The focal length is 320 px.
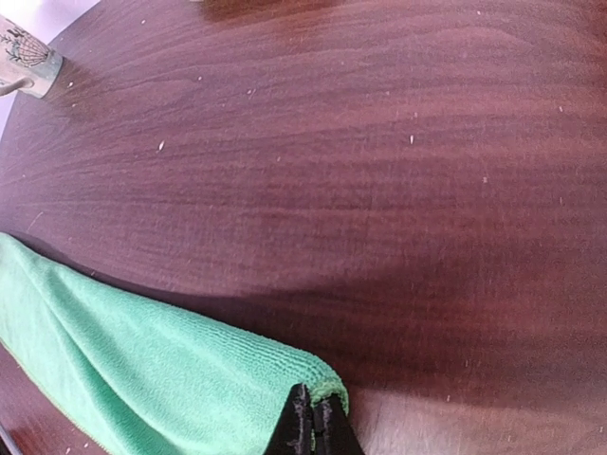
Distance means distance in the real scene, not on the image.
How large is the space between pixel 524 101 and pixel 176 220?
19.7 centimetres

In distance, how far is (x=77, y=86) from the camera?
28.8 centimetres

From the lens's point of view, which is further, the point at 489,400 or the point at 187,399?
the point at 187,399

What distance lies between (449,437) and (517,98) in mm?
156

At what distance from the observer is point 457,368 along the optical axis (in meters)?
0.114

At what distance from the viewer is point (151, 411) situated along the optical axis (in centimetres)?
14.0

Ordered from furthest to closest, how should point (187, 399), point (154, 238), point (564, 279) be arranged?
point (154, 238)
point (187, 399)
point (564, 279)

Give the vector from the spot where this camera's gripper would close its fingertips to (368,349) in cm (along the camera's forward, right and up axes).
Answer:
(3.7, 2.4, 0.2)

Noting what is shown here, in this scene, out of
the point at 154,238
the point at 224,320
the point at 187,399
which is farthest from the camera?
the point at 154,238

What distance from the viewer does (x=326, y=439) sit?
0.210ft

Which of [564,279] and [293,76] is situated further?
[293,76]

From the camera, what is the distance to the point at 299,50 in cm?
17.1

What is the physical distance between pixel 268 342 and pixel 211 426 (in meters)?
0.058

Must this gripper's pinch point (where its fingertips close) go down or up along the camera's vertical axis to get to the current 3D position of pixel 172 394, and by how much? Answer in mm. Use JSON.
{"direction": "down", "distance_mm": 31}

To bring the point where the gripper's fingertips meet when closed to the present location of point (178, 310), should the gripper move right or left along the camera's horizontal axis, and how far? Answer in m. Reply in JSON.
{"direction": "left", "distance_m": 0.067}

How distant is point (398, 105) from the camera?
0.143 m

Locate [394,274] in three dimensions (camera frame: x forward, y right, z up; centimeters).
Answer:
(13.1, 3.6, -2.0)

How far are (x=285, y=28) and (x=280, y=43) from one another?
0.012m

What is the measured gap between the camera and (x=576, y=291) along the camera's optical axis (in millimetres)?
100

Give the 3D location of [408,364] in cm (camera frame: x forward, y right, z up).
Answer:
(12.2, 4.2, -5.8)

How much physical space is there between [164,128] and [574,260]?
0.810 ft

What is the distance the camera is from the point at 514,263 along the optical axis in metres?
0.113

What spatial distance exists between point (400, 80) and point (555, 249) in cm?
10.7

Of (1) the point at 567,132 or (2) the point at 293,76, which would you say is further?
(2) the point at 293,76

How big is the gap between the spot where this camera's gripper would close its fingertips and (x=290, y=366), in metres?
0.019

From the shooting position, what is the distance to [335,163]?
0.150 metres

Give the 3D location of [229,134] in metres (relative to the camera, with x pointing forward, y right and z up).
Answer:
(0.177, -0.046, 0.053)
